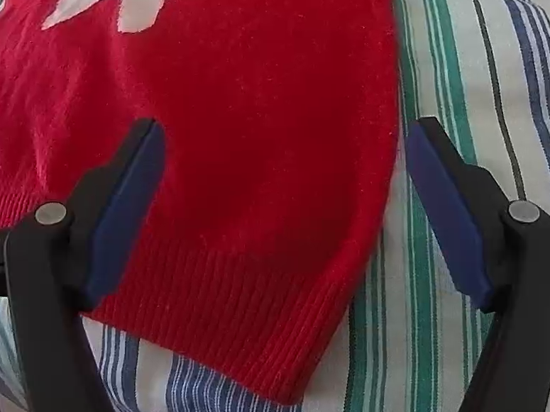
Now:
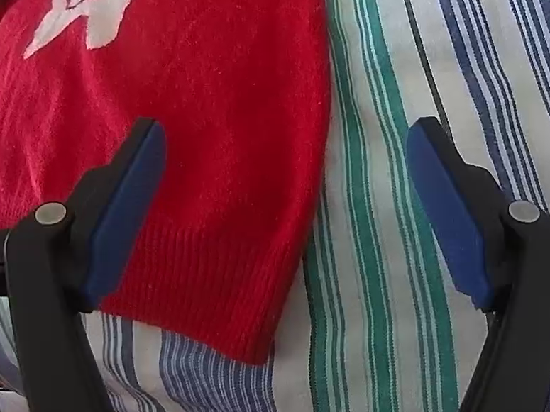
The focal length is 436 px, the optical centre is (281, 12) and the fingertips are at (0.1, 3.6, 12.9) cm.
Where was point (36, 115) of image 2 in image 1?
[50, 93]
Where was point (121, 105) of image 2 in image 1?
[154, 101]
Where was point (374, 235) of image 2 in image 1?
[431, 278]
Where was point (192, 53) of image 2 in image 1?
[244, 57]
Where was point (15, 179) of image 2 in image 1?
[18, 160]
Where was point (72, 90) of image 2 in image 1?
[97, 73]
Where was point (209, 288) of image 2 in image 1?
[242, 317]
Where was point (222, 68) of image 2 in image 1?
[279, 79]
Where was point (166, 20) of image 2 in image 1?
[215, 16]
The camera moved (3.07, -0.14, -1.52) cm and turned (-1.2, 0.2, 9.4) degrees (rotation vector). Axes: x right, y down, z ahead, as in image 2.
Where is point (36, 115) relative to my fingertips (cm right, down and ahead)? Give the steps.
Same point in image 1: (50, 93)
Lens distortion: too large to triangulate
Depth ≈ 24.4 cm
Right of the camera ≈ -15.8 cm
Down from the camera ≈ 6.6 cm
Offset = (right, down, depth) − fingertips = (-15.8, 6.6, 24.4) − (0.1, 3.6, 12.9) = (-15.9, 3.0, 11.5) cm
Would closing now pinch that exact spot? no
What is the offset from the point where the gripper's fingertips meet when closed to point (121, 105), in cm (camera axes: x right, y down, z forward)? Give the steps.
Same point in image 1: (154, 101)
Lens distortion: too large to triangulate
Depth ≈ 21.3 cm
Right of the camera ≈ -8.4 cm
Down from the camera ≈ 4.8 cm
Offset = (right, down, depth) − fingertips = (-8.4, 4.8, 21.3) − (0.1, 3.6, 12.9) = (-8.5, 1.2, 8.4) cm
Would closing now pinch that exact spot? no
